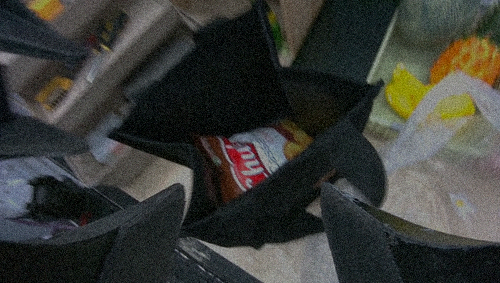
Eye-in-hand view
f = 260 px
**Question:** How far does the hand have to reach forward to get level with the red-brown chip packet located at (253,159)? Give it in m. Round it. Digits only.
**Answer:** 0.16

